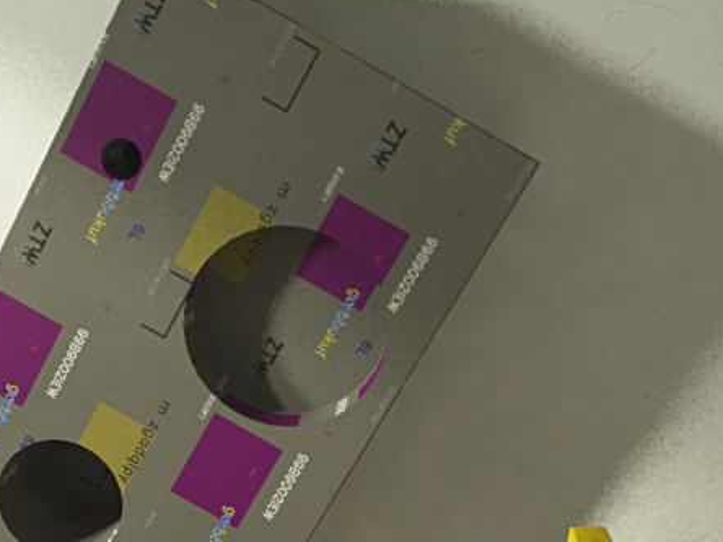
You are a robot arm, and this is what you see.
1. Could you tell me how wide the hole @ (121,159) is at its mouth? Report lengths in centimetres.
0.9
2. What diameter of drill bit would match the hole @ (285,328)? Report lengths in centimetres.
4.6
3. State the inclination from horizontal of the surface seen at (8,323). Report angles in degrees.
0
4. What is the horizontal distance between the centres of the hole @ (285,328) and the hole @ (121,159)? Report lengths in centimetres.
5.1
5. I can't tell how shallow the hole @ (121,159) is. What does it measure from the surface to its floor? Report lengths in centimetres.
1.4
